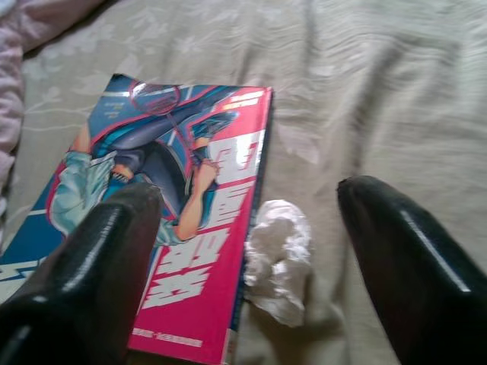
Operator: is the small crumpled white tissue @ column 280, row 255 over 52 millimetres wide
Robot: No
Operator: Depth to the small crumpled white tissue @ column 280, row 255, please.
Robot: 155 millimetres
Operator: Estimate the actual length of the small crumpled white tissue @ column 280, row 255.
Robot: 63 millimetres
